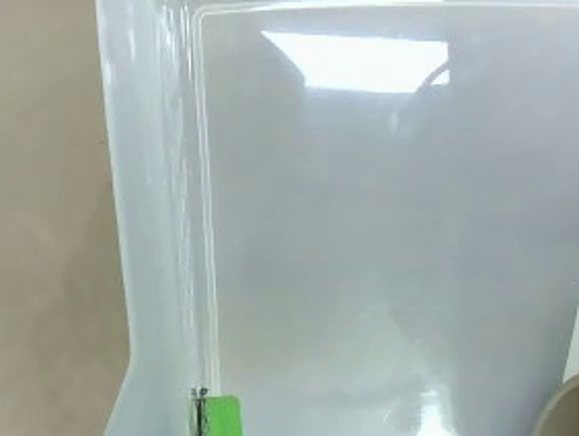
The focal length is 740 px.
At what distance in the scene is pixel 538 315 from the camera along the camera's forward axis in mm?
202

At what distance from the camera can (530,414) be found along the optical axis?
211 millimetres

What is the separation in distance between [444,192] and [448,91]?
0.084ft

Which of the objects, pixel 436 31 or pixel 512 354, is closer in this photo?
pixel 436 31

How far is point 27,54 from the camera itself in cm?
16.0

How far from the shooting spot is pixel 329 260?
7.30 inches

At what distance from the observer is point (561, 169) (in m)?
0.186

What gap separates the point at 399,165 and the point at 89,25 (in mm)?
80

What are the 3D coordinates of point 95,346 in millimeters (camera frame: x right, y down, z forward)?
(-50, 34, 189)

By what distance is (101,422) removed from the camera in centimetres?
19.8

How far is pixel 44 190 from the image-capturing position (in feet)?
0.564

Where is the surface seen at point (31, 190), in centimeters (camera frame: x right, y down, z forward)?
(-6.2, -0.7, 17.1)

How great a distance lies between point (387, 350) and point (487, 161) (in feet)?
0.186

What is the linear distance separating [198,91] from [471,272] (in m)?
0.086

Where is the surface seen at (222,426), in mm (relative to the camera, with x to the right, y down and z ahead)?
(-11, 37, 129)

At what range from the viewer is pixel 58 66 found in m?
0.162

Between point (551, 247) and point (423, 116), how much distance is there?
5.4cm

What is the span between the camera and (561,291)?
20.1 cm

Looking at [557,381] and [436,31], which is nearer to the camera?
[436,31]

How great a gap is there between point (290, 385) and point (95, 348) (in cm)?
5.3
